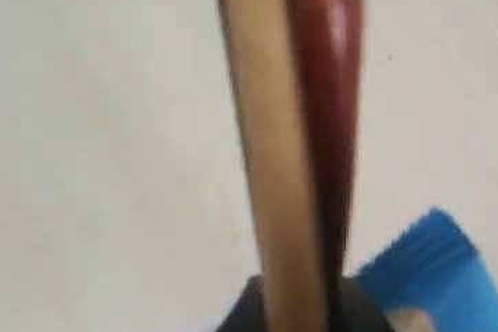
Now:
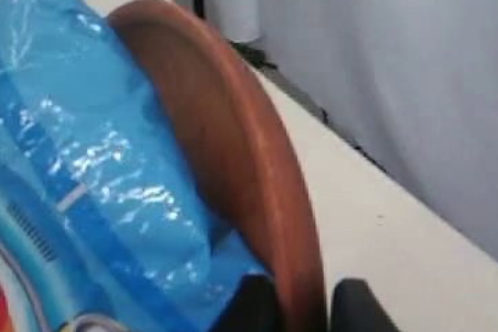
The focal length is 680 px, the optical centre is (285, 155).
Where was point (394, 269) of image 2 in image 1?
out of view
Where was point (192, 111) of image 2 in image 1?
moved
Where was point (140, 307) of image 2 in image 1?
moved
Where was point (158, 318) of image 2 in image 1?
moved
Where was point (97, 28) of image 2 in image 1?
moved
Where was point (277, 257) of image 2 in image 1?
moved
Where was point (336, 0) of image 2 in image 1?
out of view
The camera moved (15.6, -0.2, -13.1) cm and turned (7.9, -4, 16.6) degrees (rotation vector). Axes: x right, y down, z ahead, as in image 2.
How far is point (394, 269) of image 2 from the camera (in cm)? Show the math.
Match in image 1: out of view, so can't triangulate
Depth by eye ≈ 38.5 cm
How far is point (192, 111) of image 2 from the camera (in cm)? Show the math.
Match in image 1: it moved, so can't triangulate
Depth by eye ≈ 14.7 cm
